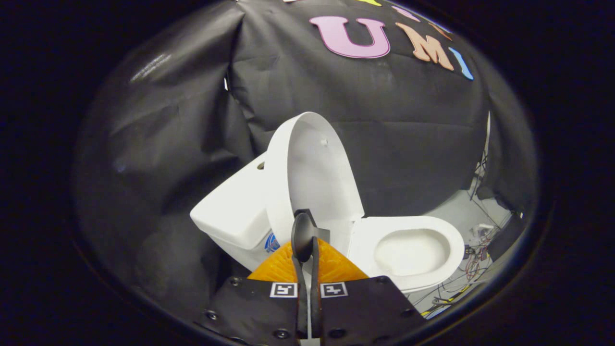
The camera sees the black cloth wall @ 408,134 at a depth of 53.3 centimetres.
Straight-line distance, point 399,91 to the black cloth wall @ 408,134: 20.7 centimetres.
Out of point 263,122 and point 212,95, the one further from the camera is point 263,122.
